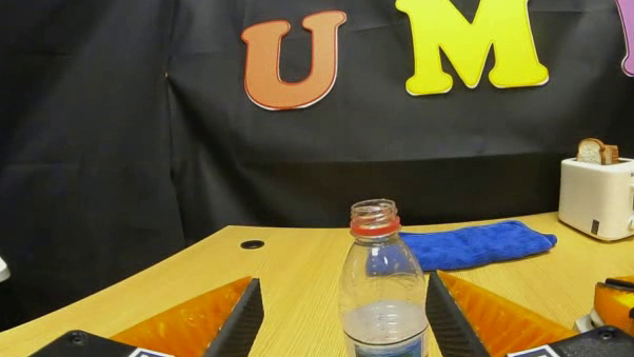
| nearer the camera, the spot at pixel (160, 237) or the spot at pixel (402, 107) | spot at pixel (402, 107) |
| the spot at pixel (107, 177) camera distance (centimeters) | 75 |
| the spot at pixel (147, 335) z distance from camera (centimeters) | 9 |
| line length the spot at pixel (107, 177) to the spot at pixel (147, 335) (centimeters) | 82 |
| the spot at pixel (616, 217) distance from viewpoint (centimeters) | 39 |
| the spot at pixel (289, 232) camera range (centimeters) | 76 |
| measured depth of the spot at pixel (599, 54) (centimeters) | 51 |
